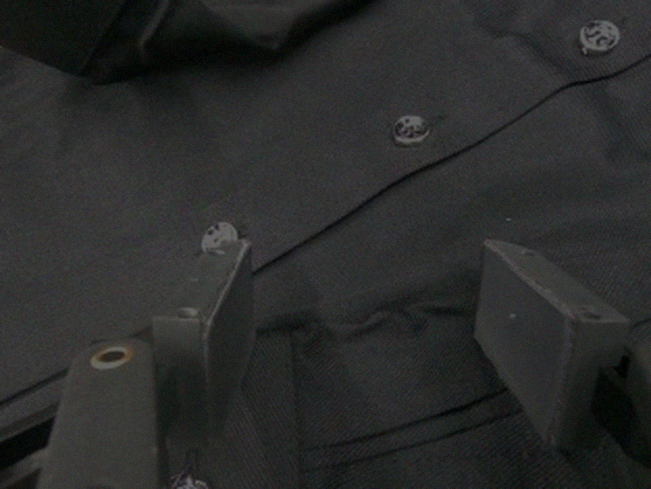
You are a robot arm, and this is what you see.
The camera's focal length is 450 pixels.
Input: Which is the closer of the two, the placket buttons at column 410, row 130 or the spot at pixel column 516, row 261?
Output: spot at pixel column 516, row 261
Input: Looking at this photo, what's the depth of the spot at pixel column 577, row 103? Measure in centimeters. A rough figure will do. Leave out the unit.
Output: 13
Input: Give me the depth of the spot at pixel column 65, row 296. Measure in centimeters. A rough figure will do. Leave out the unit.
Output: 14
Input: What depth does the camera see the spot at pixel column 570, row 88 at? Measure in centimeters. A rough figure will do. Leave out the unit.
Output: 13
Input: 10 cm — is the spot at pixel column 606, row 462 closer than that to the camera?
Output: yep
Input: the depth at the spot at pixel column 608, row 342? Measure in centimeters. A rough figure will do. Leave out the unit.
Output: 6
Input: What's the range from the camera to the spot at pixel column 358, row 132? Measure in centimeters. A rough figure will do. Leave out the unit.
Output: 14
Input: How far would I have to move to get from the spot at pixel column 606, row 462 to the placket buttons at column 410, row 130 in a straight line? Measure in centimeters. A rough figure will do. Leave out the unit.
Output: 9
